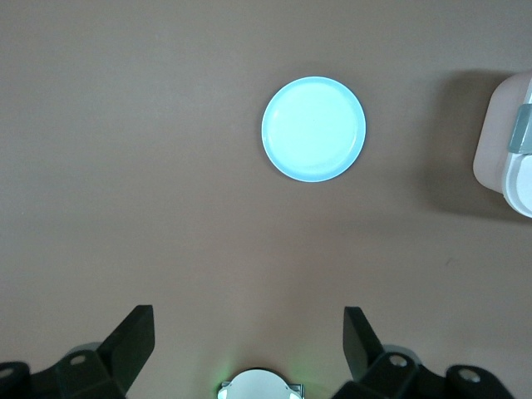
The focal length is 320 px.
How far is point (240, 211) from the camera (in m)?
0.638
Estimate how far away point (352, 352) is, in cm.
13.7
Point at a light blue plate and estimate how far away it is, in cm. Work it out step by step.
Pixel: (312, 120)
Opposite edges: (313, 76), (313, 181)
Apparent size = 181 - 76 = 105 px
Real size ~ 18.4 cm
Depth = focal length * real size / apparent size = 320 * 18.4 / 105 = 56.1 cm
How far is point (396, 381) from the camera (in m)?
0.094
